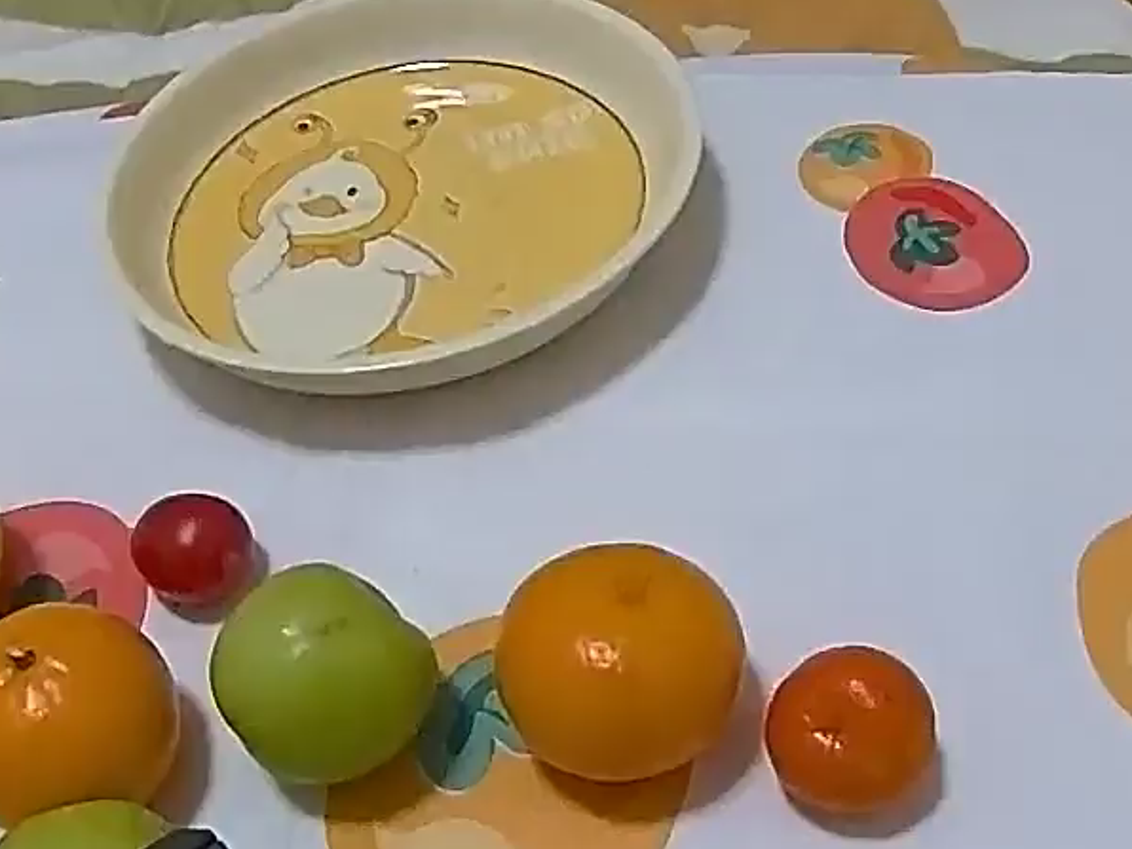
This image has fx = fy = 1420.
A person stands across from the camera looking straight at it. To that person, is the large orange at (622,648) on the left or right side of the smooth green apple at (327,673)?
left
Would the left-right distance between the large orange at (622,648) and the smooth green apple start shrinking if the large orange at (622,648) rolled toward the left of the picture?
yes
